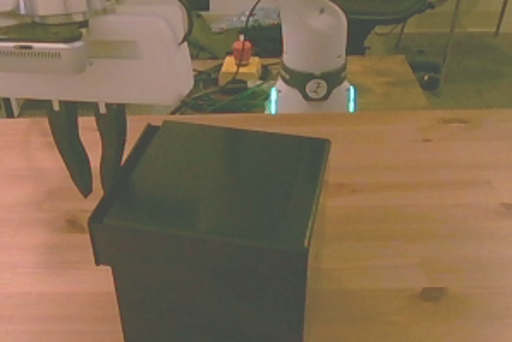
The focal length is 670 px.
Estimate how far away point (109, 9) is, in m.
0.527
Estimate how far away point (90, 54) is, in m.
0.544
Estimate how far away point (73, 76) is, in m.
0.558
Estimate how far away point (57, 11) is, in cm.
51.1
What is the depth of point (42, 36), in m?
0.555
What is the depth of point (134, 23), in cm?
51.9
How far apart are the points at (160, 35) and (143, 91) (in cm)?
5.1
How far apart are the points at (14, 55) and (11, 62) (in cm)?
0.8
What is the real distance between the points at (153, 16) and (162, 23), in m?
0.008
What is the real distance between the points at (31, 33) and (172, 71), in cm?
12.8
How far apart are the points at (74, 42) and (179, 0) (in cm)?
9.6
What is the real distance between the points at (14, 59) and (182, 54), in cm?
14.9
